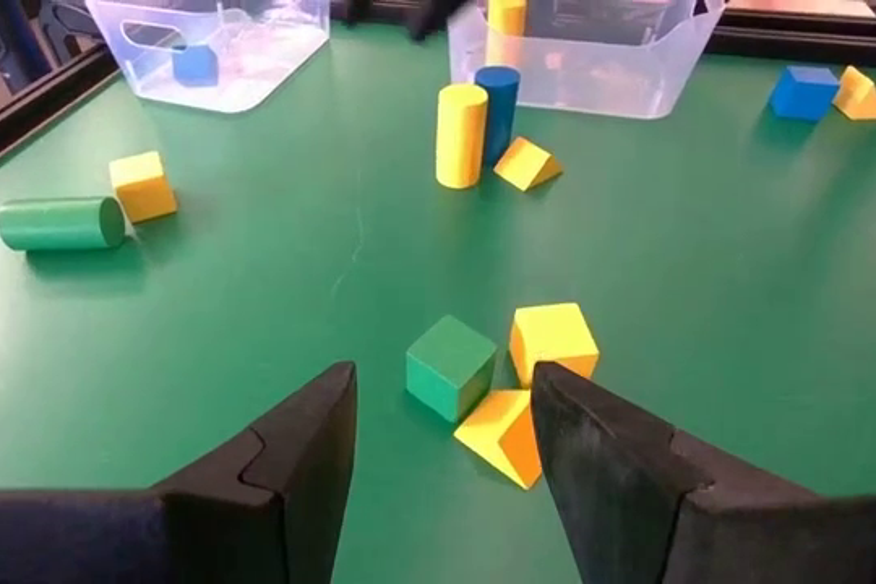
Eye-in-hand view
[request] When the yellow wedge @ [502, 437] is moved to the yellow cylinder @ [459, 133], is the motion up or down in the image?
[reply] up
[request] In the frame, are the jaws right or left of the yellow wedge @ [502, 437]?
[reply] left
[request] Will moving the gripper forward by 40 millimetres overshoot the yellow wedge @ [502, 437] at the fingertips?
[reply] no
[request] which vertical way in the frame should the gripper move to stay clear of the blue cylinder @ [497, 98]?
[reply] down
[request] In the image, to move the green cube @ [450, 365] to the blue cylinder @ [497, 98], is the direction down or up?
[reply] up
[request] With respect to the yellow wedge @ [502, 437], where is the blue cylinder @ [497, 98] in depth from the camera: closer or farther?
[reply] farther
